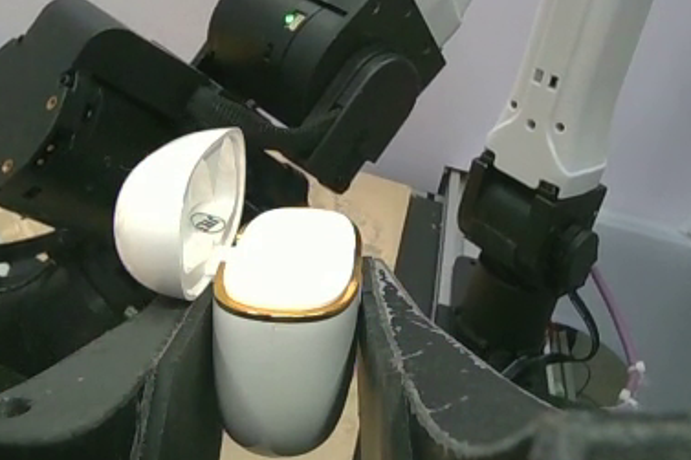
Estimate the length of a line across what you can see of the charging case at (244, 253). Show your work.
Physical size: about 5.0 cm
Endpoints: (174, 142), (340, 407)
Apparent size = sqrt((340 - 174)^2 + (407 - 142)^2) = 313 px
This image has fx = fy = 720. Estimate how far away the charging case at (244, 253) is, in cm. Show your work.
Depth = focal length * physical size / apparent size = 720 * 5.0 / 313 = 11.5 cm
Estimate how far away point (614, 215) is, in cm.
76.9
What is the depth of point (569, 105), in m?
0.414
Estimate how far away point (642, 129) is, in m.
0.737
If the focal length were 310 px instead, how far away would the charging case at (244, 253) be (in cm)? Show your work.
Depth = focal length * physical size / apparent size = 310 * 5.0 / 313 = 5.0 cm
